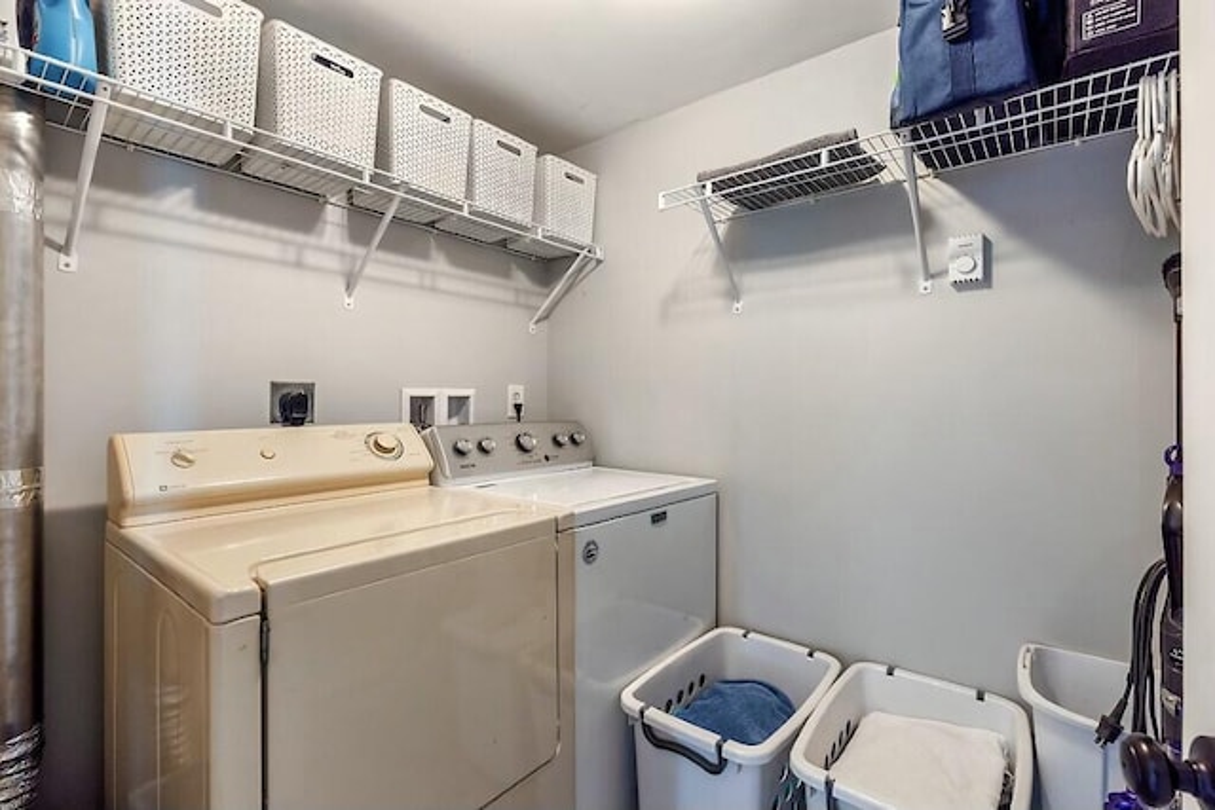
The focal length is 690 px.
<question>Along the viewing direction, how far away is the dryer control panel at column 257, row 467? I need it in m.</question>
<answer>1.234 meters</answer>
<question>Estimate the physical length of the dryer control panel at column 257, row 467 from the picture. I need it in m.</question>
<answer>0.570 meters</answer>
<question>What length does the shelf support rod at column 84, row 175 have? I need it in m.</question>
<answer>0.315 meters</answer>
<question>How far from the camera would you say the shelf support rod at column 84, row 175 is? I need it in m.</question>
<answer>1.142 meters</answer>
